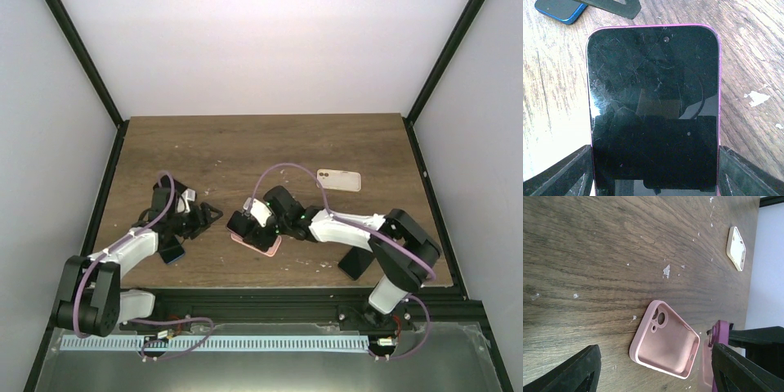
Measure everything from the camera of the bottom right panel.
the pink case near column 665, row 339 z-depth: 22 centimeters
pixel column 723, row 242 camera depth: 37 centimeters
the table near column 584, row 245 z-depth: 13 centimeters
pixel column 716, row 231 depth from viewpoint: 33 centimeters
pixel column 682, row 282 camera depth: 25 centimeters
